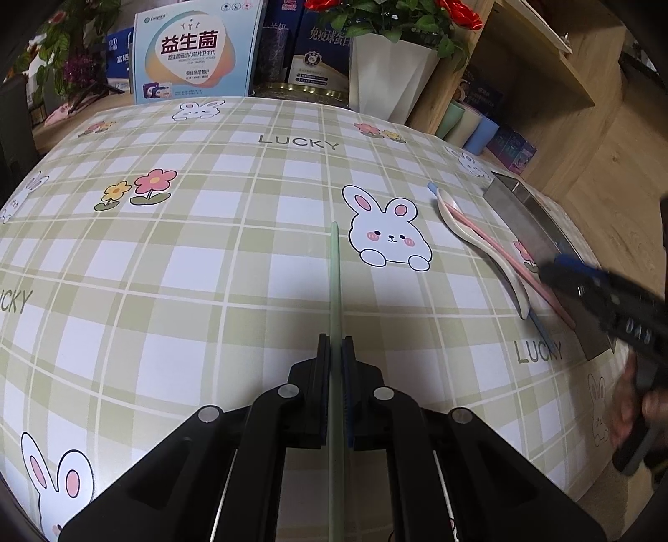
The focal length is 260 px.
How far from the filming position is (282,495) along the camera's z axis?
8.2 centimetres

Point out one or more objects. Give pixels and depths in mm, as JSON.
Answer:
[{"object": "thin green chopstick", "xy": [334, 271], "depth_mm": 162}, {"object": "tray", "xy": [521, 220], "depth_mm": 254}]

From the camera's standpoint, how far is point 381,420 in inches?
2.78

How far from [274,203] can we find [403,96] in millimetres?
372

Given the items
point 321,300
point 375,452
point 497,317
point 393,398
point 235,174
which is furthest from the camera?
point 235,174

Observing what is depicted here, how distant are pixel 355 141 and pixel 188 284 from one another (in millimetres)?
265

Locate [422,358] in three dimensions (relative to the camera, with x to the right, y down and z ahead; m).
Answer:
(0.053, 0.048, 0.140)

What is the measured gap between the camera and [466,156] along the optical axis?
0.404 meters

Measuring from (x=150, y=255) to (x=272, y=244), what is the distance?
0.271 feet

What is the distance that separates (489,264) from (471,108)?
1.736ft

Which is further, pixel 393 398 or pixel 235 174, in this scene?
pixel 235 174

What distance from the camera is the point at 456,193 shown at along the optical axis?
0.281m

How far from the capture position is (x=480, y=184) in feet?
1.100

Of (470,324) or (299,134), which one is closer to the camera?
(470,324)

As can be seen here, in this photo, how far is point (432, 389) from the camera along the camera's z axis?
12.9 cm

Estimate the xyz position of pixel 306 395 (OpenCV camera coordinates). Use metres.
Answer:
(-0.009, 0.040, 0.080)

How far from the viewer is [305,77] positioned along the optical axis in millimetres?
514

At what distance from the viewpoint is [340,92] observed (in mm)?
527
